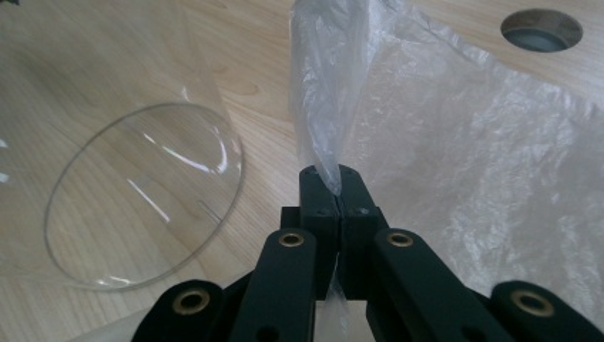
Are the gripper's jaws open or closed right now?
The gripper's jaws are closed.
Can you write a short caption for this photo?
A black gripper pinches thin, see-through plastic above a light wood-grain table, with a clear round-rimmed object to the left.
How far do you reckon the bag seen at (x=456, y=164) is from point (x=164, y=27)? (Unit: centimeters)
30 cm
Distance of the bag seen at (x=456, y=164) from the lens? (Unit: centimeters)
18 cm
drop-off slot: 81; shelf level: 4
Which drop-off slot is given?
The drop-off slot is 81.
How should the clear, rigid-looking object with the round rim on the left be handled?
Hold it gently and avoid squeezing it hard, since it could crack or get scratched.
